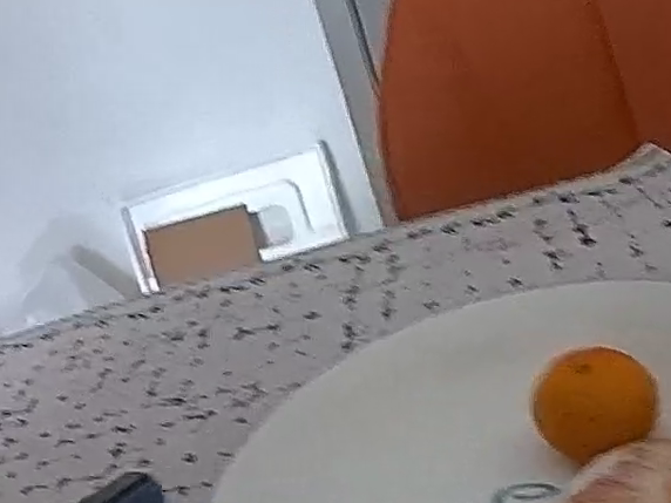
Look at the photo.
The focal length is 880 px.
Input: Which side should I shove the small orange fruit at (597, 398) from, left or right, so it slides out of the frame across the more distant side edge?
Output: Right
Input: Mirror this picture across its vertical midline: is the small orange fruit at (597, 398) now right or left of centre?
Output: Left
